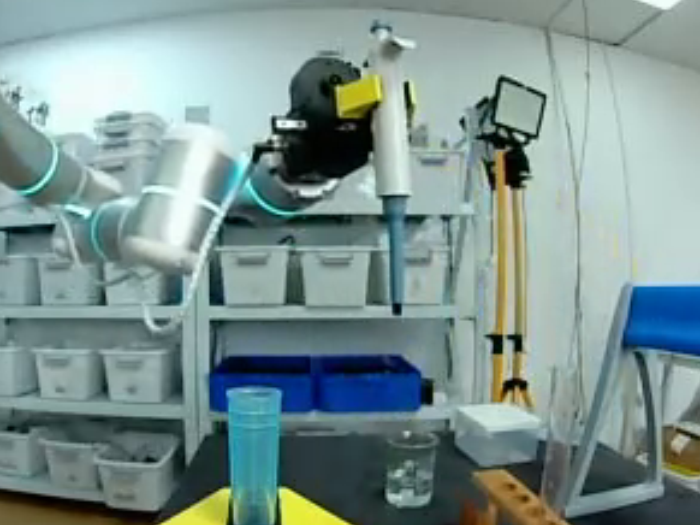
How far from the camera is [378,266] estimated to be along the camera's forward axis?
2069mm

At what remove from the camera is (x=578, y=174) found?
2789 mm

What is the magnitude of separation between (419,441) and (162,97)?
2.49 m

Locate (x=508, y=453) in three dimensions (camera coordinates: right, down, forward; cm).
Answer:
(25.1, 28.1, 71.0)

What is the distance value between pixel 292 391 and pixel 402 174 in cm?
167.9

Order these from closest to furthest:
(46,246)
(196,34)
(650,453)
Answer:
(650,453) → (46,246) → (196,34)

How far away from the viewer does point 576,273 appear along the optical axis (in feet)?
8.98

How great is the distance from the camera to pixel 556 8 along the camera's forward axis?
2.59m

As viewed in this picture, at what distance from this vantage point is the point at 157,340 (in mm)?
2325

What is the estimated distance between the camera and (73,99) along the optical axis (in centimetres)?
248.6

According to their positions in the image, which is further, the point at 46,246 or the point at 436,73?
the point at 436,73

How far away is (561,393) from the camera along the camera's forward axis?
0.34 meters

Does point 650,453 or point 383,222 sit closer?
point 650,453

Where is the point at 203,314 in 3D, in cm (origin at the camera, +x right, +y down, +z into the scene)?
(-58.6, 20.4, 196.6)

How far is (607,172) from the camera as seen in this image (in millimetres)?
2831

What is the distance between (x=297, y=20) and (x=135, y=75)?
3.153 ft

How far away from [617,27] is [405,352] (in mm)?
2475

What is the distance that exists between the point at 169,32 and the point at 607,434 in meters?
3.50

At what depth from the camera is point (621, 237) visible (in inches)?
110.67

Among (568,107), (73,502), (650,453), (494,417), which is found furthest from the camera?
(568,107)

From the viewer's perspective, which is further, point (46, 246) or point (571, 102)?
point (571, 102)

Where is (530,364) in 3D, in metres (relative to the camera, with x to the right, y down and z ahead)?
(1.020, 0.539, 2.667)

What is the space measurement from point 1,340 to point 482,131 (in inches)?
102.78
